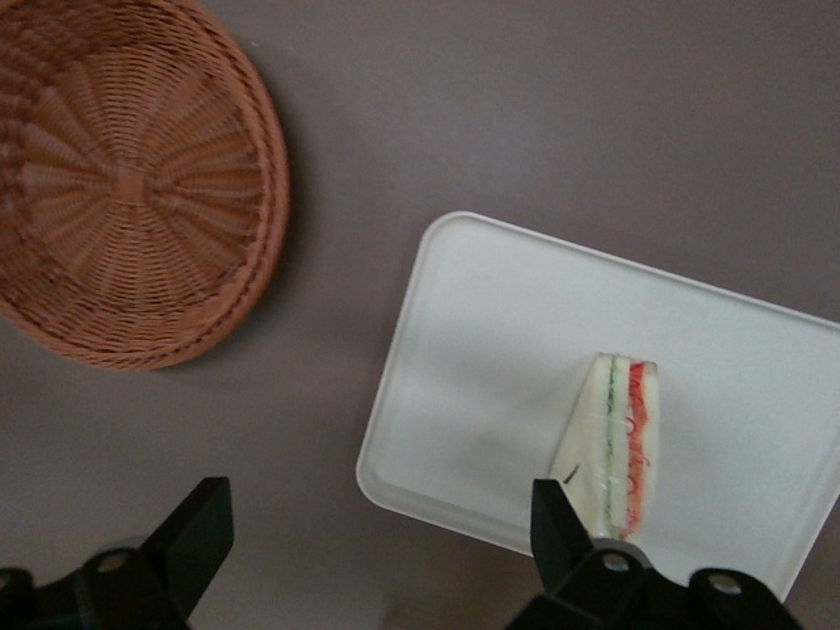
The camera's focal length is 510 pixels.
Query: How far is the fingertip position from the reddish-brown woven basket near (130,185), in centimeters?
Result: 38.2 cm
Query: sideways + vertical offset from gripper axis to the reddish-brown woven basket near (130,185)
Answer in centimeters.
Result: 22.9 cm left / 12.1 cm up
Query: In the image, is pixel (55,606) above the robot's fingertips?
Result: no
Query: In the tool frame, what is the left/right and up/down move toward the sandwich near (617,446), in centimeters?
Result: 15.5 cm right / 7.2 cm down
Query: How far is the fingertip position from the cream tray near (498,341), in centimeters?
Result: 27.2 cm
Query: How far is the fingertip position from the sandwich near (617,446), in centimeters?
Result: 26.0 cm
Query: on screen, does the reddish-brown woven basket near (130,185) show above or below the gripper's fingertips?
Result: above
